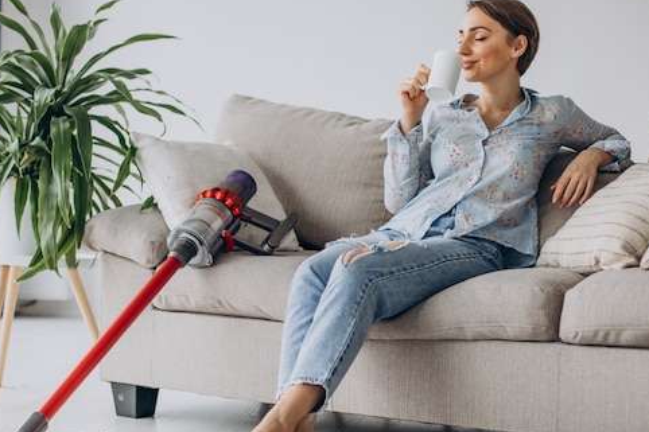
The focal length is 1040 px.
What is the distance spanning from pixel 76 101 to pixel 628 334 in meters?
1.69

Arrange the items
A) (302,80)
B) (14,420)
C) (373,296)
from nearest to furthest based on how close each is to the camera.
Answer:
1. (373,296)
2. (14,420)
3. (302,80)

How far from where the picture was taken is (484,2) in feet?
8.79

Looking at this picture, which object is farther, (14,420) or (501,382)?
(14,420)

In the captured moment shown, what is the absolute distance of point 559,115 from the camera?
266 cm

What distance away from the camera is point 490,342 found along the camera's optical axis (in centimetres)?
222

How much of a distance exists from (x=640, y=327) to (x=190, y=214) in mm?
1037

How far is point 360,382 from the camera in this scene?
238 centimetres

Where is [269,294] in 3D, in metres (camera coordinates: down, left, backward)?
(0.18, 0.13, -2.45)

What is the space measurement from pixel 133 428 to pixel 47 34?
125 inches

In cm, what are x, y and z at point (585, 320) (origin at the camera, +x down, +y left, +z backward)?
(21, -52, -210)

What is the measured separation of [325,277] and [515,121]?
0.70 meters

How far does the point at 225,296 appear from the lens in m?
2.53

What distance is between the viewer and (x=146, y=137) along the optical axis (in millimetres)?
2881

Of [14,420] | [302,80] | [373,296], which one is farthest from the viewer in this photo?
[302,80]

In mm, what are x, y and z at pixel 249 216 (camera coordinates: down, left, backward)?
(0, 186, -2588)

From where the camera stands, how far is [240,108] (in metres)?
3.18

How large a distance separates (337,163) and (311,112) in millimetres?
248

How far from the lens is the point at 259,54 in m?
4.92

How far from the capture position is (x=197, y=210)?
96.2 inches

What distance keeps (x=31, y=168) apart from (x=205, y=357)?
0.76 m

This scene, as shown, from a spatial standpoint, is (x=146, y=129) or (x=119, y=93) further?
(x=146, y=129)
